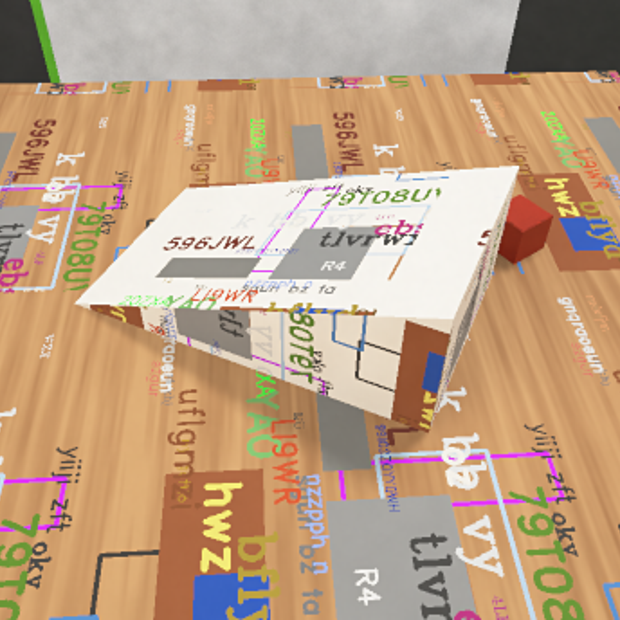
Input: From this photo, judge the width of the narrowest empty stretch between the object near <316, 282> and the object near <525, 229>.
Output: 0.02m.
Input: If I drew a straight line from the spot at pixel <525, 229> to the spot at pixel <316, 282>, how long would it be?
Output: 0.14m.
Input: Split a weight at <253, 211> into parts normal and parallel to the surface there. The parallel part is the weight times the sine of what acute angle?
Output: 21 deg.
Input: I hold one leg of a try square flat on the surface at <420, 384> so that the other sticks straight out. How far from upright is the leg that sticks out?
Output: 90 deg.
